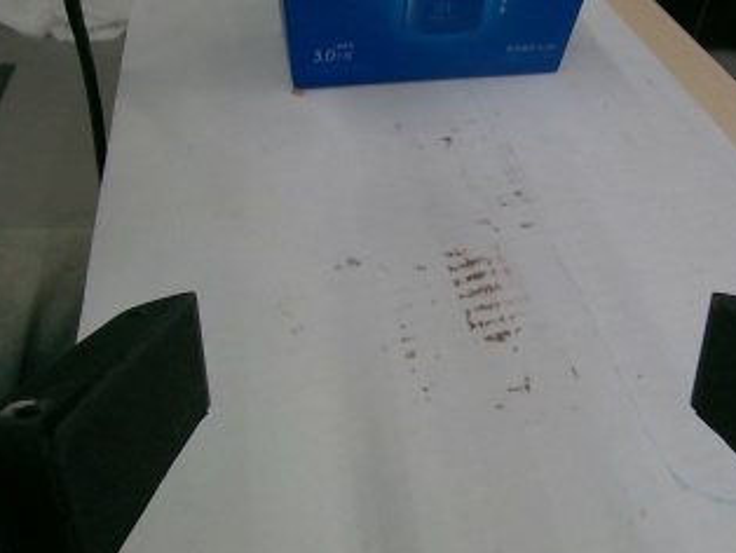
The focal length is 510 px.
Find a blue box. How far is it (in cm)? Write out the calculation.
Pixel: (359, 41)
Endpoints: (287, 44), (566, 44)
Apparent size = 566 - 287 = 279 px
Physical size ≈ 24.3 cm
Depth = focal length × physical size / apparent size = 510 × 24.3 / 279 = 44.4 cm
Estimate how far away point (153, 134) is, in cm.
38.8
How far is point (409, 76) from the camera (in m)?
0.44
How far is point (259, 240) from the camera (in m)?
0.33
